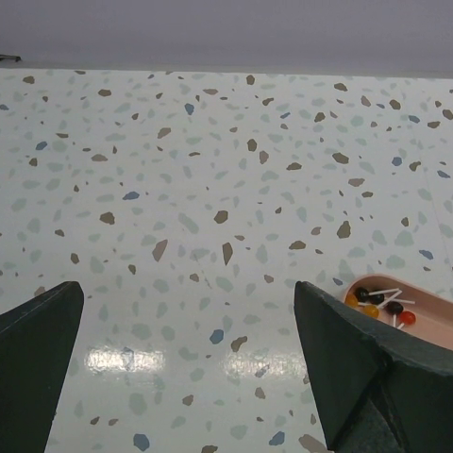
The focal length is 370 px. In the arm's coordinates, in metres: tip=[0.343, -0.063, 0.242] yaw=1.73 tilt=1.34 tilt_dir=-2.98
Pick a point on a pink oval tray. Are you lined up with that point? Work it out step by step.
Pink oval tray: pixel (447, 325)
Where the gripper would land if lowered vertically: (200, 370)
Error right in the image ≈ 0.248 m
Error up in the image ≈ 0.040 m
Image right, in the arm's axes = (cos(yaw), sin(yaw)) = (cos(1.73), sin(1.73)) = (-0.159, 0.987)
Image up, in the arm's axes = (-sin(yaw), cos(yaw)) = (-0.987, -0.159)
Move = error right × image right + error up × image up = 0.248 × (-0.159, 0.987) + 0.040 × (-0.987, -0.159) = (-0.079, 0.238) m
Goal = tip + move = (0.343, -0.063) + (-0.079, 0.238) = (0.264, 0.175) m
Length of the move = √((-0.079)² + 0.238²) = 0.251 m
Lined up (within 0.02 m)? 0.251 ≥ 0.02, so no
